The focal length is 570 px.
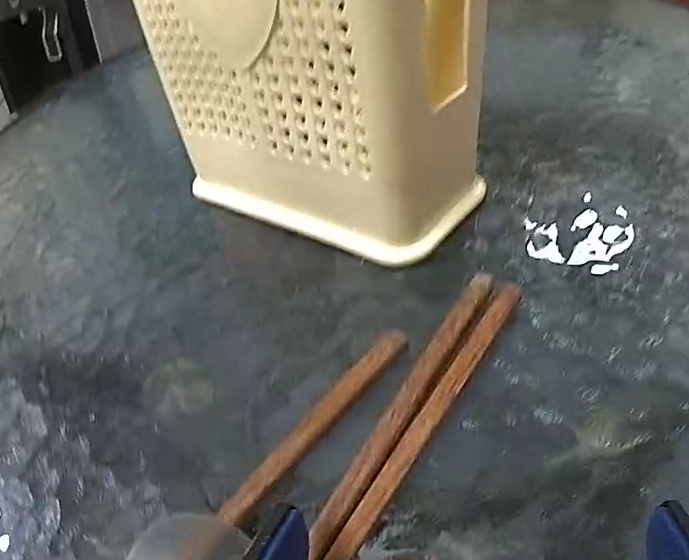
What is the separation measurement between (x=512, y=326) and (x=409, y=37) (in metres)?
0.097

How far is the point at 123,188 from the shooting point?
11.95 inches

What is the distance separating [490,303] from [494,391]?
36 millimetres

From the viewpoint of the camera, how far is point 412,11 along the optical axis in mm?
150

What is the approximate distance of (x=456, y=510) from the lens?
136mm

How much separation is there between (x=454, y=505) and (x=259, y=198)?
0.156 m

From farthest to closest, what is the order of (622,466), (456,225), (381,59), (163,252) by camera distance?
(163,252)
(456,225)
(381,59)
(622,466)

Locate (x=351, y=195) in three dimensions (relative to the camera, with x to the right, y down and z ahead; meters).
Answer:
(0.002, -0.030, 0.203)

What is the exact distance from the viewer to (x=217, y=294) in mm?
218

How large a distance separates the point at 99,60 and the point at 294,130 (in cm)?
86.7

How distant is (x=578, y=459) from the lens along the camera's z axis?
140mm

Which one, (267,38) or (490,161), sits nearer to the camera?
(267,38)

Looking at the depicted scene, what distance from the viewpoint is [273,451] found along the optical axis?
0.161 metres

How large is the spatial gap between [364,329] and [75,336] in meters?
0.123

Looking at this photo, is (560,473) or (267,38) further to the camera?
(267,38)

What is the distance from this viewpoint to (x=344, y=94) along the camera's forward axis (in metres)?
0.172

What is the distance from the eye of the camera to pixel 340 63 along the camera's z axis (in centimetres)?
16.4

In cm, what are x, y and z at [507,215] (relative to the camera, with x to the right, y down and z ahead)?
(6.5, -2.7, 22.4)

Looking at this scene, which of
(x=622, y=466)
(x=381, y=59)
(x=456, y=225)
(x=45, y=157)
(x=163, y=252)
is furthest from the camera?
(x=45, y=157)

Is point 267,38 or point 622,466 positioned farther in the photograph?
point 267,38

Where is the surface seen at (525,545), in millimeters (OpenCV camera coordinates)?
(43, 66, 125)

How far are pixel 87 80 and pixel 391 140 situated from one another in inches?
17.70

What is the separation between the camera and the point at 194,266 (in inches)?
9.22
